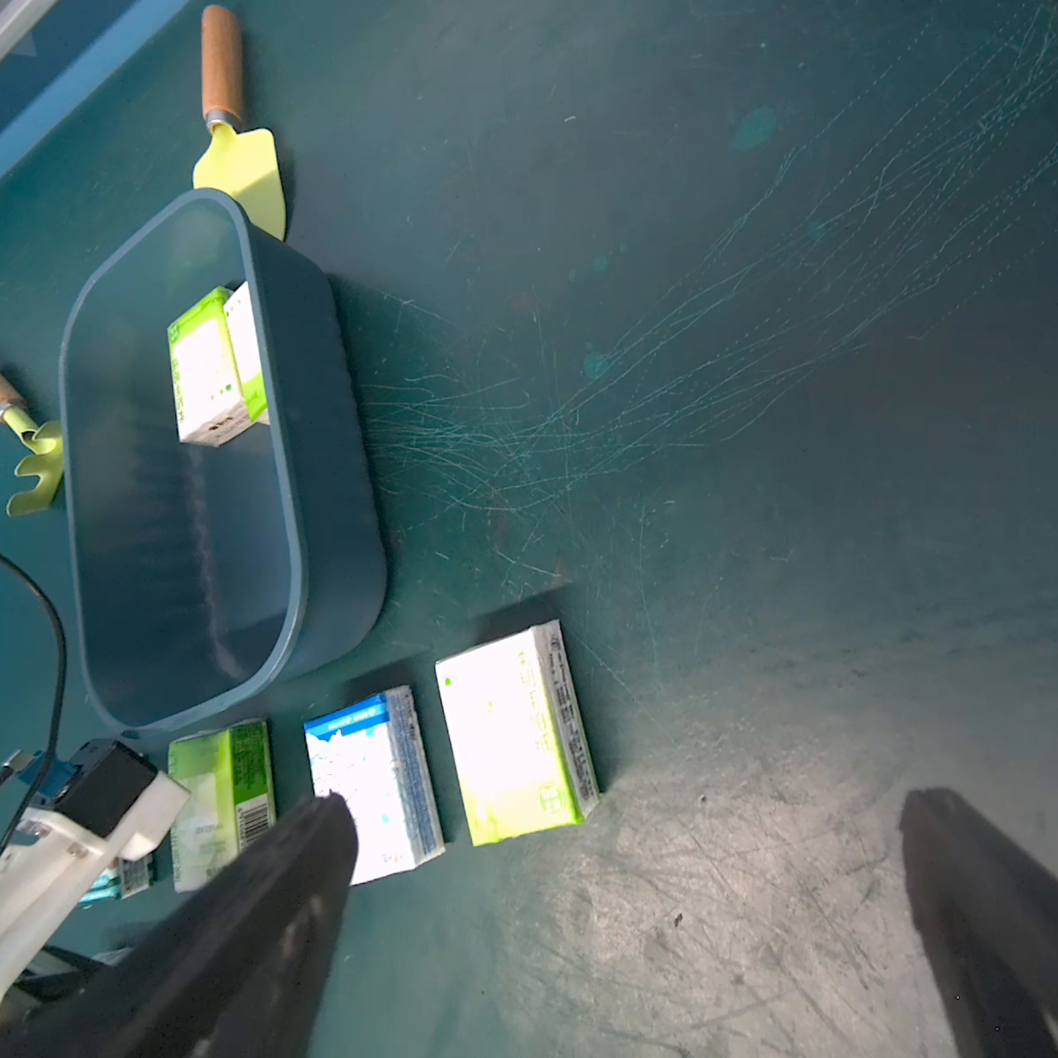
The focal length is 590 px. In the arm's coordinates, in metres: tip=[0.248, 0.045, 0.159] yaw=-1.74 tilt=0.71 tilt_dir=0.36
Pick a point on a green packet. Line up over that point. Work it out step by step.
Green packet: pixel (220, 796)
Where the gripper would land: (771, 694)
Offset right in the picture ≈ -0.283 m
Offset up in the picture ≈ -0.067 m
Picture right, in the arm's axes = (cos(yaw), sin(yaw)) = (cos(-1.74), sin(-1.74)) = (-0.168, -0.986)
Picture up, in the arm's axes = (-sin(yaw), cos(yaw)) = (0.986, -0.168)
Move = offset right × picture right + offset up × picture up = -0.283 × (-0.168, -0.986) + (-0.067) × (0.986, -0.168) = (-0.019, 0.290) m
Goal = tip + move = (0.248, 0.045) + (-0.019, 0.290) = (0.229, 0.335) m
Distance to move = √((-0.019)² + 0.290²) = 0.291 m
Lined up before the move (within 0.02 m)? 0.291 ≥ 0.02, so no
